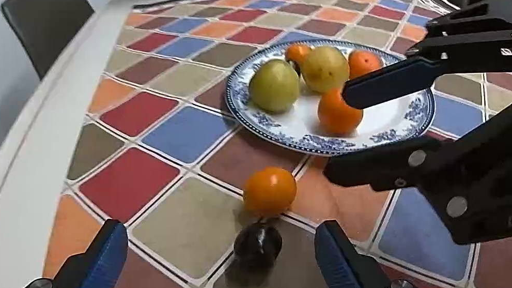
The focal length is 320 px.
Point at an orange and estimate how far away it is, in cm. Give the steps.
Location: (337, 118)
Edge pixels: (321, 96), (353, 130)
Size in pixels = √((353 - 321)² + (130 - 96)²) = 47 px
Real size ≈ 3.9 cm
Distance from the camera = focal length · real size / size in pixels = 320 · 3.9 / 47 = 26.6 cm
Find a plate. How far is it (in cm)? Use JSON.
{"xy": [400, 118], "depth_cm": 26.0}
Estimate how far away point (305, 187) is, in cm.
22.8
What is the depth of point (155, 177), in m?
0.257
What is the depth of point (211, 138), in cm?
28.6
